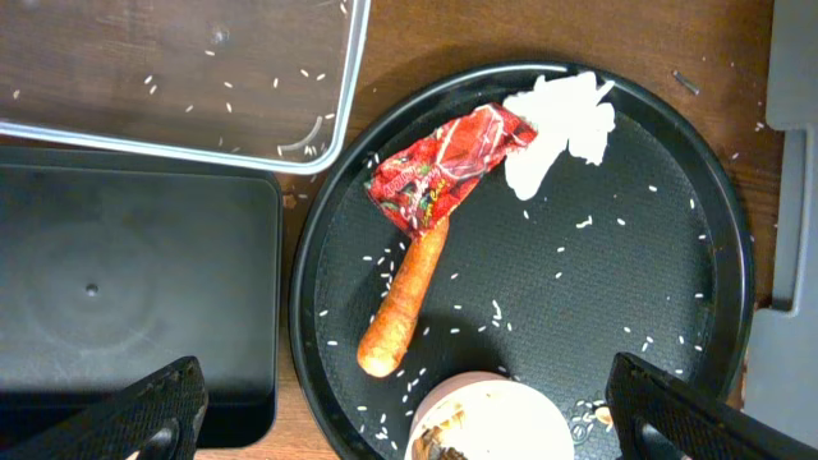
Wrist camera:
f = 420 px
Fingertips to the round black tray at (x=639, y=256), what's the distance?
Roughly 30.8 centimeters.

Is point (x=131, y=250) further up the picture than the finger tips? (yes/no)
Yes.

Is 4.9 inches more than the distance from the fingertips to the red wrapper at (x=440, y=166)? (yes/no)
No.

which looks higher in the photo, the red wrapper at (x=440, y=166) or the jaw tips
The red wrapper at (x=440, y=166).

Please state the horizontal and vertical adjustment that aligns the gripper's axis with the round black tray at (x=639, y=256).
Right 18.8 centimeters, down 9.5 centimeters.

